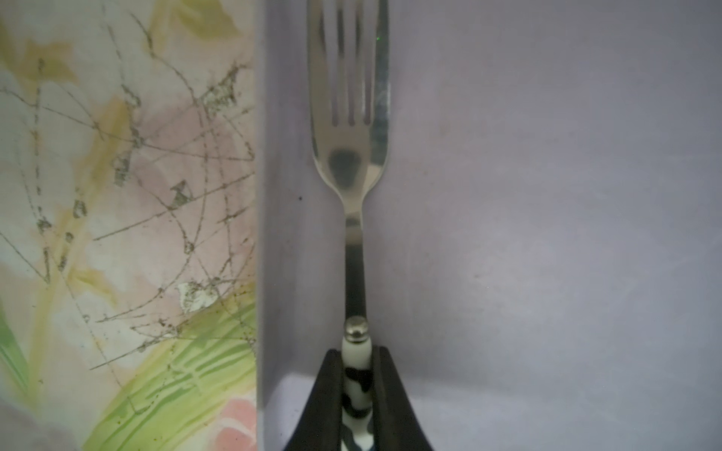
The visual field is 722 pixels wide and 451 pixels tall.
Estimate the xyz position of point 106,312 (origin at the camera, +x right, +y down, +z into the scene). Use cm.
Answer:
(-11.7, 4.0, 11.8)

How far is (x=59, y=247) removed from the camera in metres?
0.112

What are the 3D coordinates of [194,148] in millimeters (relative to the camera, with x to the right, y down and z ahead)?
(-59, -25, 93)

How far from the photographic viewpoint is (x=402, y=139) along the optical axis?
0.081 m

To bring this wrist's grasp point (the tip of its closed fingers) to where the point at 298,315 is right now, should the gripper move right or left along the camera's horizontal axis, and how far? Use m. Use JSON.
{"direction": "left", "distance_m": 0.023}

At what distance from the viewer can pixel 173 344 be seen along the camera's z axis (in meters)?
0.117

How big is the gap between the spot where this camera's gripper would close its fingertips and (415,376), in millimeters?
26

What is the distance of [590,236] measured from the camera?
80mm

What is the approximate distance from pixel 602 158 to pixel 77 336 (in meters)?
0.227

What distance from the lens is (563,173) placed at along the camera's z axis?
0.251 ft

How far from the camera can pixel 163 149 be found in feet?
0.309

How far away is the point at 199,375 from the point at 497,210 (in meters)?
0.144

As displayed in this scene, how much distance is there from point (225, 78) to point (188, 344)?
0.108 meters

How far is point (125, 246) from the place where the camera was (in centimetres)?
10.7

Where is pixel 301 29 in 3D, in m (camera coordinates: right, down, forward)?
(-0.017, -0.054, 0.077)

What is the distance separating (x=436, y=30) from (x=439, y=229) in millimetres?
55

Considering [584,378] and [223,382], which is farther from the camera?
[223,382]

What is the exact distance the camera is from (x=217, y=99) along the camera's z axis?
87mm

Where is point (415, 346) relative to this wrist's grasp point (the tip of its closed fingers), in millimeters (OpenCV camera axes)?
(23, -5, 4)

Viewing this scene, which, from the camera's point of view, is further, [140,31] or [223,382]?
[223,382]

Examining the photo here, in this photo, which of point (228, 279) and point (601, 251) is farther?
point (228, 279)

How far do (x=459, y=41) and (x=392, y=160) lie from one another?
1.42 inches

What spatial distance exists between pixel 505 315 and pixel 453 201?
44 mm

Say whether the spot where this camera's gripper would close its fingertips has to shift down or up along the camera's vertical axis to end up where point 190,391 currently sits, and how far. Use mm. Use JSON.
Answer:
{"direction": "down", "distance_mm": 27}

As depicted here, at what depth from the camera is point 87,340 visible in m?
0.123
